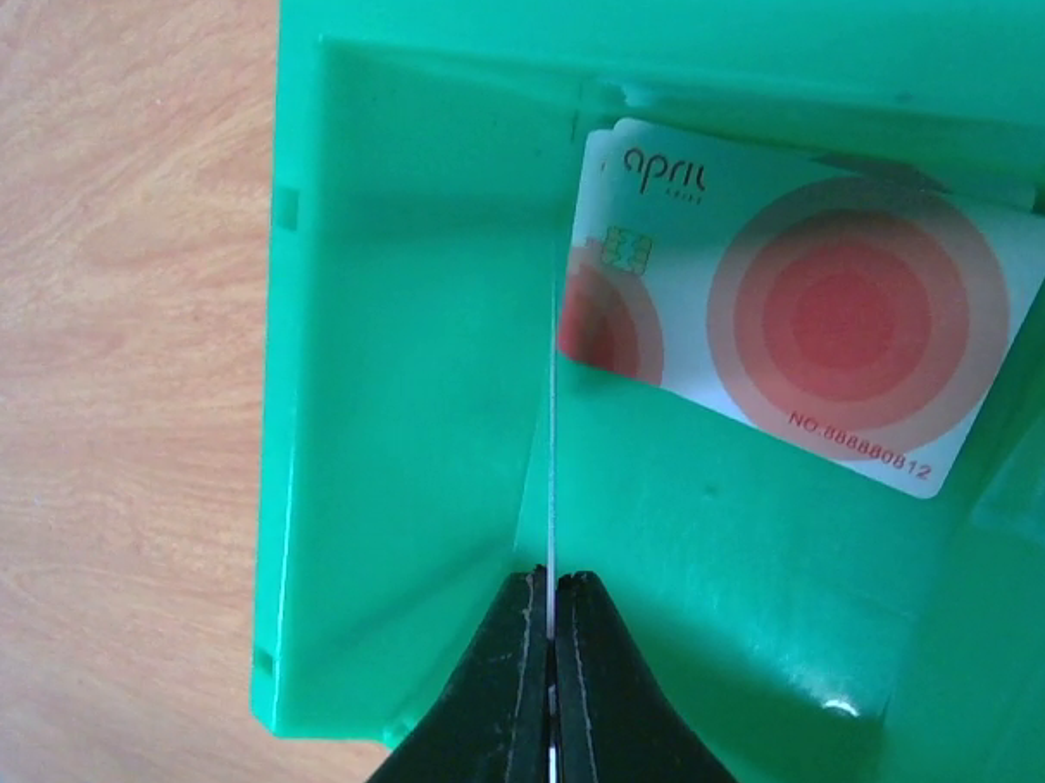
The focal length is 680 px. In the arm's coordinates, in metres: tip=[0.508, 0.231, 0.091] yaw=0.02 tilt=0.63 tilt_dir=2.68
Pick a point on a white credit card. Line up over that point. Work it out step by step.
White credit card: pixel (837, 309)
Spot straight below the gripper: (723, 469)
Error right in the picture ≈ 0.023 m
Error up in the picture ≈ 0.039 m
Picture right, in the arm's axes = (cos(yaw), sin(yaw)) = (cos(0.02), sin(0.02)) = (1.000, 0.020)
Picture up, in the arm's axes = (-sin(yaw), cos(yaw)) = (-0.020, 1.000)
Move = error right × picture right + error up × picture up = 0.023 × (1.000, 0.020) + 0.039 × (-0.020, 1.000) = (0.022, 0.039) m
Target = tip + move = (0.508, 0.231) + (0.022, 0.039) = (0.530, 0.270) m
Distance to move = √(0.022² + 0.039²) = 0.045 m
Already lined up (within 0.02 m)? 0.045 ≥ 0.02, so no
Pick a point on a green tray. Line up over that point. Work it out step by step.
Green tray: pixel (840, 628)
Spot straight below the gripper: (723, 469)
Error right in the picture ≈ 0.027 m
Error up in the picture ≈ -0.032 m
Picture right, in the arm's axes = (cos(yaw), sin(yaw)) = (cos(0.02), sin(0.02)) = (1.000, 0.020)
Picture up, in the arm's axes = (-sin(yaw), cos(yaw)) = (-0.020, 1.000)
Move = error right × picture right + error up × picture up = 0.027 × (1.000, 0.020) + (-0.032) × (-0.020, 1.000) = (0.028, -0.031) m
Target = tip + move = (0.508, 0.231) + (0.028, -0.031) = (0.536, 0.200) m
Distance to move = √(0.028² + (-0.031)²) = 0.042 m
Already lined up (within 0.02 m)? 0.042 ≥ 0.02, so no
